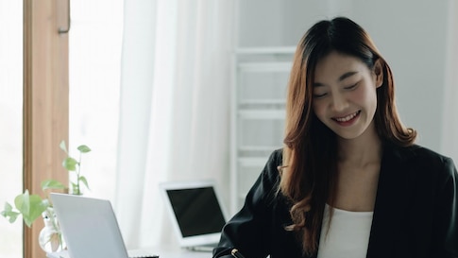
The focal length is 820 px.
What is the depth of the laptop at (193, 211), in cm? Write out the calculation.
Edge pixels: (193, 181), (193, 250)
Physical size ≈ 28.8 cm
Apparent size = 250 − 181 = 69 px
Depth = focal length × physical size ÷ apparent size = 820 × 28.8 ÷ 69 = 342.3 cm
